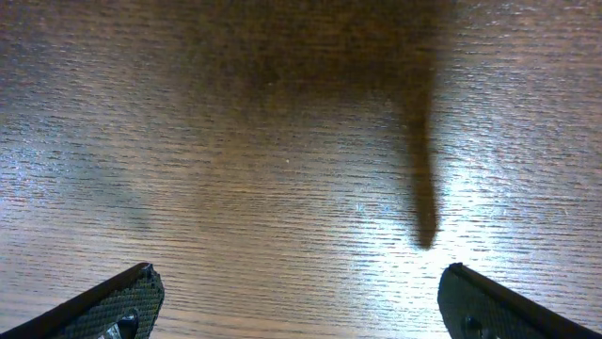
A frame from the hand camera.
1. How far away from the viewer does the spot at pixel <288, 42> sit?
The spot at pixel <288, 42> sits about 7.3 centimetres away.
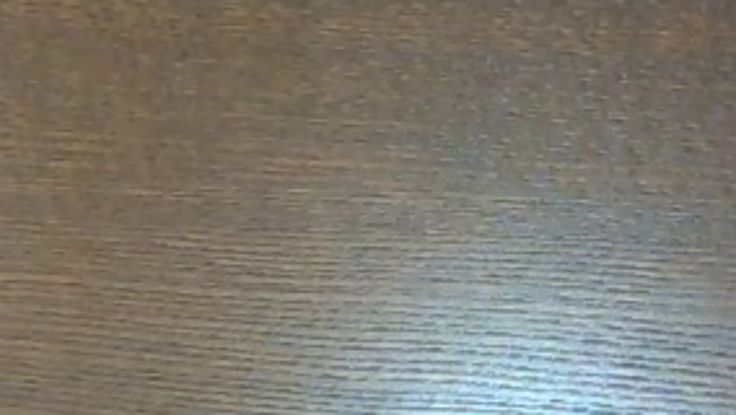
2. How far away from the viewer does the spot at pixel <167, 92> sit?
The spot at pixel <167, 92> sits about 20.6 centimetres away.
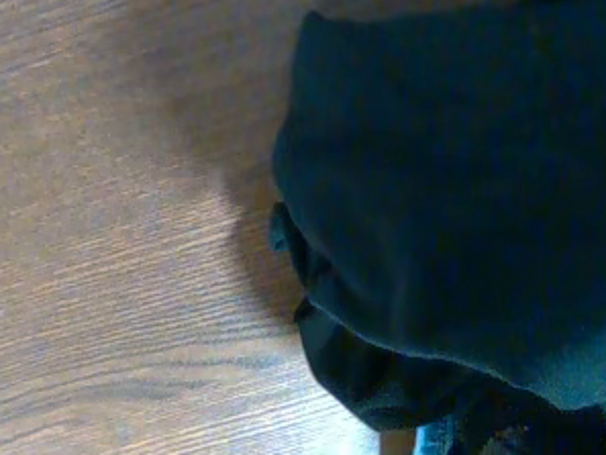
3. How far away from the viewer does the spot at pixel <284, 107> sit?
The spot at pixel <284, 107> sits about 31.7 centimetres away.
